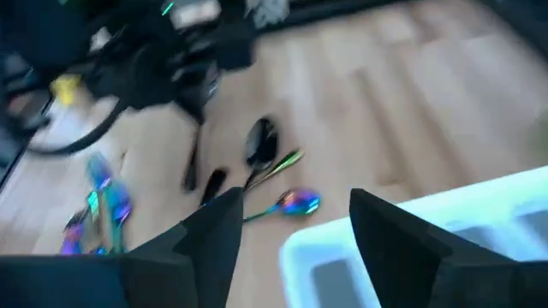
1. Give the along-axis distance from the fingertip plane to the white plastic tray at (x=479, y=215).
(A) 151 mm
(B) 76 mm
(C) 107 mm
(D) 54 mm
C
2. For pointing straight at the white plastic tray at (x=479, y=215), is the needed shift up or down in the camera frame?
(A) up
(B) down
B
3. Which direction, left or right, aligns the end effector with the white plastic tray at (x=479, y=215)?
(A) right
(B) left
A
